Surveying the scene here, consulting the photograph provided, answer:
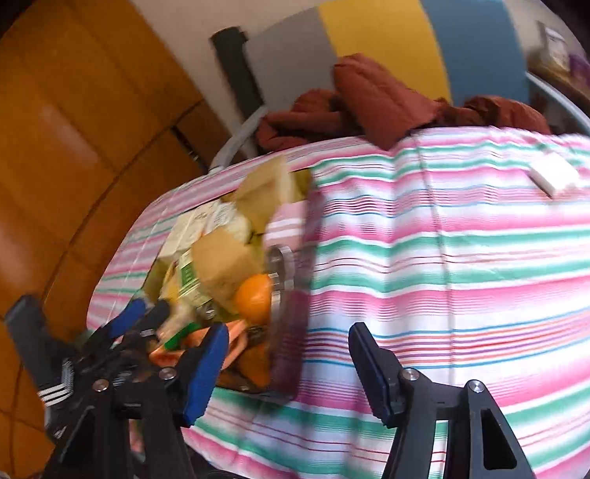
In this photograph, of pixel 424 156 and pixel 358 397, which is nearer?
pixel 358 397

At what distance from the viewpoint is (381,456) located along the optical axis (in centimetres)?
12.1

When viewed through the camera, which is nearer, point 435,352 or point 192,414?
point 192,414

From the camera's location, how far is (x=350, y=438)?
0.468 feet

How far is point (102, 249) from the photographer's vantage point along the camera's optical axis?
722 millimetres

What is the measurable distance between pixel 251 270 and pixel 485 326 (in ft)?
0.76

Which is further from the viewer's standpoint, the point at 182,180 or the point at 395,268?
the point at 182,180

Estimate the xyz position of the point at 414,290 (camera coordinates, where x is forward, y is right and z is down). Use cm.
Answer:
(20.2, 11.1, 4.5)

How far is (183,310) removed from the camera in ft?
0.82

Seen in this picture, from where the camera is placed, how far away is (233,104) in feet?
4.18

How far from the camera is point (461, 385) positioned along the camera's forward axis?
0.13m

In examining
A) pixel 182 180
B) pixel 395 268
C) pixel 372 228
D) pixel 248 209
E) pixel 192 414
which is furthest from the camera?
pixel 182 180

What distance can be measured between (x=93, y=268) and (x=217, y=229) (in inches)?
31.09

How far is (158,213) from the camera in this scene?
0.67 m

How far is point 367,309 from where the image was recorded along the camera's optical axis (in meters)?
0.22

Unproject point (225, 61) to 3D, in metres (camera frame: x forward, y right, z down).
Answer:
(0.901, -0.324, -0.876)

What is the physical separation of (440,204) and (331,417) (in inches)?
10.05

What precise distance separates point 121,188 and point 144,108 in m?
0.43

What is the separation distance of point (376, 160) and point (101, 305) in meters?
0.76

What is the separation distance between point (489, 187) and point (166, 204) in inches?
31.15

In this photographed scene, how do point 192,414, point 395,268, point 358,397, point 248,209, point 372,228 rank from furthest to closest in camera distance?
point 248,209
point 372,228
point 395,268
point 358,397
point 192,414

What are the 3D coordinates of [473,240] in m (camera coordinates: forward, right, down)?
(0.204, 0.189, -0.004)

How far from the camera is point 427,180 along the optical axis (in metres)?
0.28
